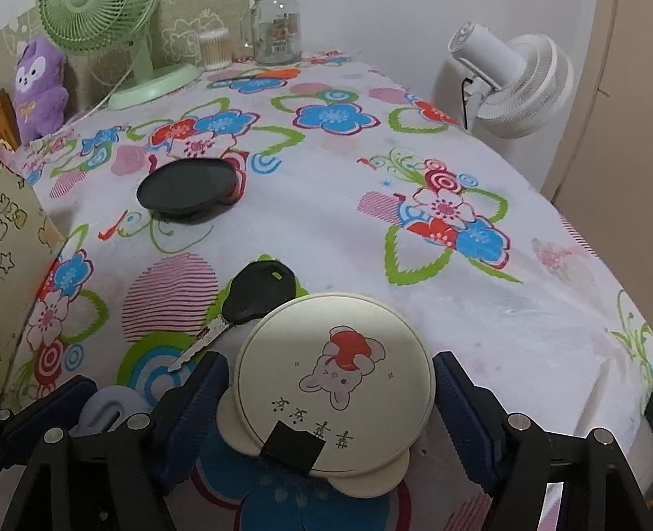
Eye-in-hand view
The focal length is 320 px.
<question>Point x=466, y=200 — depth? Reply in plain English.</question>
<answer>About 7.8 inches from the camera.</answer>
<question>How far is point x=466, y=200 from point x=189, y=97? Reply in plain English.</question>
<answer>Roughly 14.8 inches in a straight line.</answer>
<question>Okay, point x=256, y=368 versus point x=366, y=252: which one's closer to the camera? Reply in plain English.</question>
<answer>Point x=256, y=368 is closer.</answer>
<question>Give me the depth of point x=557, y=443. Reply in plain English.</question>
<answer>Somewhere near 2.3 inches.</answer>
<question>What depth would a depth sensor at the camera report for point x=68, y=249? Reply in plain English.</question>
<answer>Somewhere near 7.0 inches.</answer>
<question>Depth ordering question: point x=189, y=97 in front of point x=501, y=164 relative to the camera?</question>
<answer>nope</answer>
